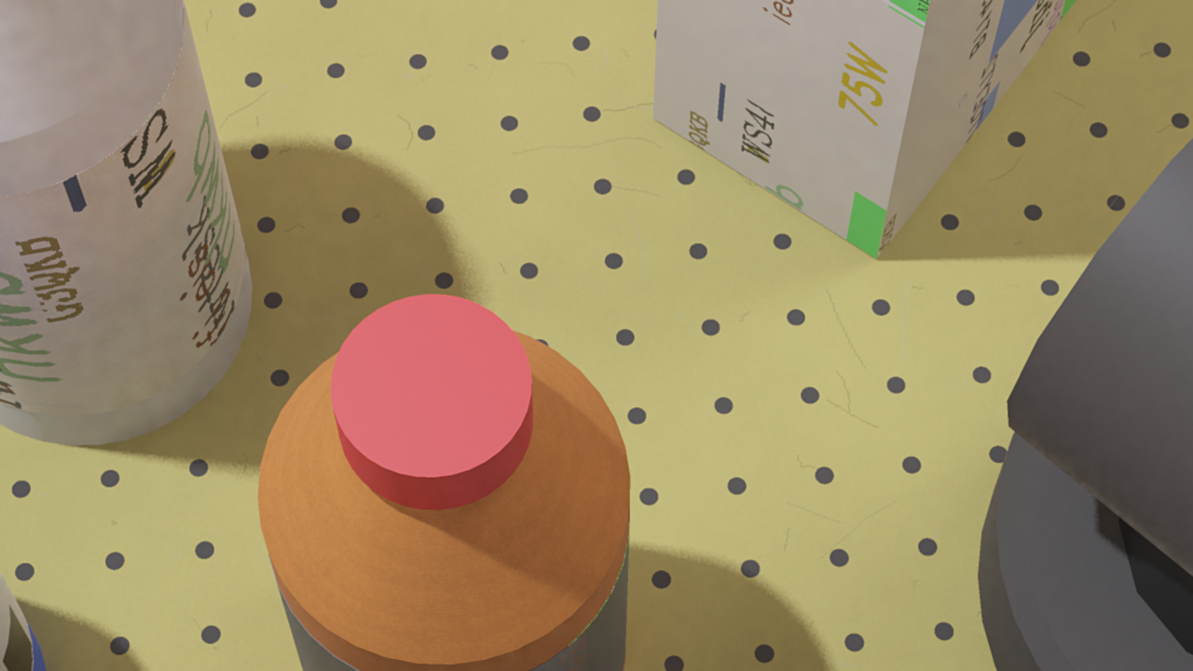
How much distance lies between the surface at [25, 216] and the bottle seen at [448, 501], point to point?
0.099 m

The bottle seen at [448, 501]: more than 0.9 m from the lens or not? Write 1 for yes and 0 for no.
0

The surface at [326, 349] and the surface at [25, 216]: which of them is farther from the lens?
the surface at [326, 349]

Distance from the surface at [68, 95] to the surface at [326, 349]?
0.129 m

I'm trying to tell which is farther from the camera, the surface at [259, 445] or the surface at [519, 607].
the surface at [259, 445]

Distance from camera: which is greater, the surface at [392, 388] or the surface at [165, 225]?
the surface at [165, 225]

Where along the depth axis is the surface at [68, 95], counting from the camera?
0.439 m

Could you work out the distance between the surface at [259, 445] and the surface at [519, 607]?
0.132 m

